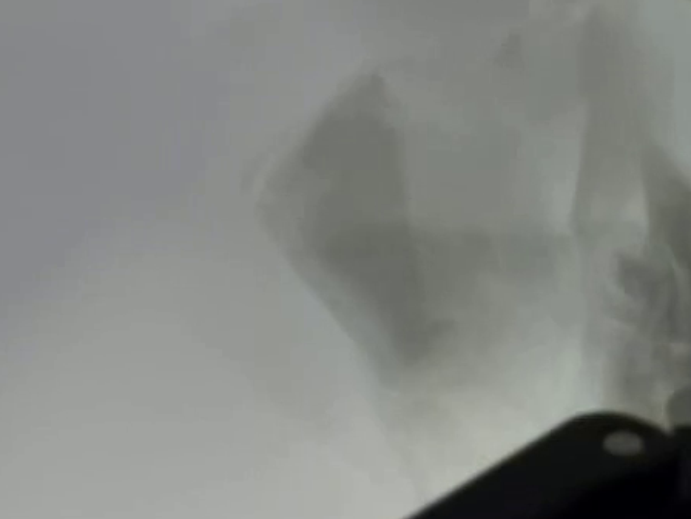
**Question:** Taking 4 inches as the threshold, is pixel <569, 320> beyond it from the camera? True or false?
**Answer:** true

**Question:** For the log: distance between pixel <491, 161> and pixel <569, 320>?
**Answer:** 1.1 inches

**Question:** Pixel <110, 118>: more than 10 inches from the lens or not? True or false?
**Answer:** false

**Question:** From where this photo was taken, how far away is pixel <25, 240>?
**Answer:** 7.1 inches

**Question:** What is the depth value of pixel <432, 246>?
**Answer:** 6.6 inches

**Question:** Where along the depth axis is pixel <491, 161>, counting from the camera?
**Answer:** 6.3 inches

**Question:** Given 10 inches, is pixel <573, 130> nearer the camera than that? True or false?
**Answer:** true

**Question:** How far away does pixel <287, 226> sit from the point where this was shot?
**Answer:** 6.7 inches

